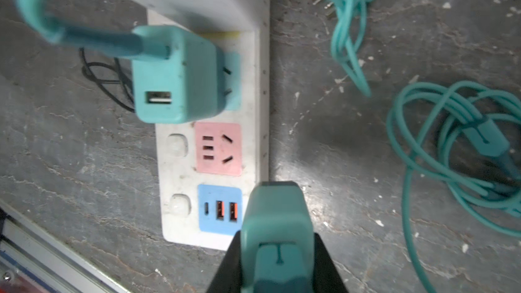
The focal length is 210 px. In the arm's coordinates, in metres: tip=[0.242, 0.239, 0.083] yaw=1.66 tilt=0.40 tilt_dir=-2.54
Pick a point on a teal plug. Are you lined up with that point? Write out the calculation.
Teal plug: at (274, 213)
Spot straight below the gripper: (296, 178)
Offset right in the picture ≈ 0.003 m
Offset up in the picture ≈ 0.023 m, after correcting for the viewing angle (in raw pixels, the point is below the landing spot)
Picture right, in the arm's axes = (cos(yaw), sin(yaw)) = (cos(1.66), sin(1.66)) = (-0.089, 0.996)
Picture up, in the arm's axes = (-sin(yaw), cos(yaw)) = (-0.996, -0.089)
Move = offset right × picture right + offset up × picture up = 0.003 × (-0.089, 0.996) + 0.023 × (-0.996, -0.089) = (-0.023, 0.001) m
Target = tip + move = (0.242, 0.239) + (-0.023, 0.001) = (0.219, 0.240) m
Distance to move = √((-0.023)² + 0.001²) = 0.023 m
Lined up (within 0.02 m)? 0.023 ≥ 0.02, so no
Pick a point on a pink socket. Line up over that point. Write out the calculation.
Pink socket: at (218, 149)
Spot straight below the gripper: (296, 178)
Offset right in the picture ≈ -0.050 m
Offset up in the picture ≈ 0.028 m
Picture right, in the arm's axes = (cos(yaw), sin(yaw)) = (cos(1.66), sin(1.66)) = (-0.089, 0.996)
Picture up, in the arm's axes = (-sin(yaw), cos(yaw)) = (-0.996, -0.089)
Move = offset right × picture right + offset up × picture up = -0.050 × (-0.089, 0.996) + 0.028 × (-0.996, -0.089) = (-0.023, -0.052) m
Target = tip + move = (0.242, 0.239) + (-0.023, -0.052) = (0.219, 0.187) m
Distance to move = √((-0.023)² + (-0.052)²) = 0.057 m
Lined up to begin with (within 0.02 m)? 0.057 ≥ 0.02, so no
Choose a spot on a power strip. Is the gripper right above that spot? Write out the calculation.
Power strip: at (175, 168)
Spot straight below the gripper: (296, 178)
Offset right in the picture ≈ -0.083 m
Offset up in the picture ≈ 0.013 m
Picture right, in the arm's axes = (cos(yaw), sin(yaw)) = (cos(1.66), sin(1.66)) = (-0.089, 0.996)
Picture up, in the arm's axes = (-sin(yaw), cos(yaw)) = (-0.996, -0.089)
Move = offset right × picture right + offset up × picture up = -0.083 × (-0.089, 0.996) + 0.013 × (-0.996, -0.089) = (-0.006, -0.084) m
Target = tip + move = (0.242, 0.239) + (-0.006, -0.084) = (0.236, 0.155) m
Distance to move = √((-0.006)² + (-0.084)²) = 0.084 m
Lined up (within 0.02 m)? 0.084 ≥ 0.02, so no
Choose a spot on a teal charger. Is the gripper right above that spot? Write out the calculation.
Teal charger: at (175, 79)
Spot straight below the gripper: (296, 178)
Offset right in the picture ≈ -0.043 m
Offset up in the picture ≈ 0.069 m
Picture right, in the arm's axes = (cos(yaw), sin(yaw)) = (cos(1.66), sin(1.66)) = (-0.089, 0.996)
Picture up, in the arm's axes = (-sin(yaw), cos(yaw)) = (-0.996, -0.089)
Move = offset right × picture right + offset up × picture up = -0.043 × (-0.089, 0.996) + 0.069 × (-0.996, -0.089) = (-0.065, -0.049) m
Target = tip + move = (0.242, 0.239) + (-0.065, -0.049) = (0.177, 0.190) m
Distance to move = √((-0.065)² + (-0.049)²) = 0.081 m
Lined up (within 0.02 m)? 0.081 ≥ 0.02, so no
